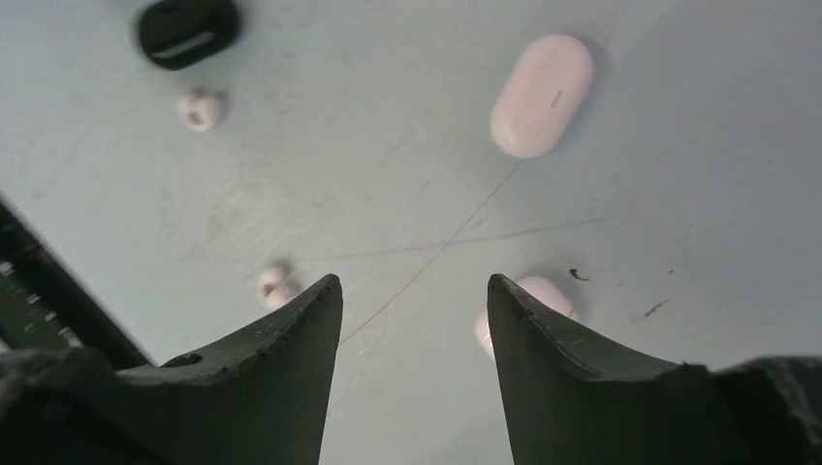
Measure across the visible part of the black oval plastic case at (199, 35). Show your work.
Actual size ~ 5.9 cm
Opposite edges: (138, 35), (237, 35)
Size in pixels = 237 - 138 = 99 px
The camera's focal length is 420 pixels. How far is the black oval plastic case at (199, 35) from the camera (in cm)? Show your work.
Distance = focal length * actual size / size in pixels = 420 * 5.9 / 99 = 25.0 cm
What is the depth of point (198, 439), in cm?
5.7
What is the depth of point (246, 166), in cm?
26.7
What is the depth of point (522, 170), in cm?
24.3
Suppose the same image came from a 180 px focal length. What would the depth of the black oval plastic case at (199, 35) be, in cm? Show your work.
Distance = focal length * actual size / size in pixels = 180 * 5.9 / 99 = 10.7 cm
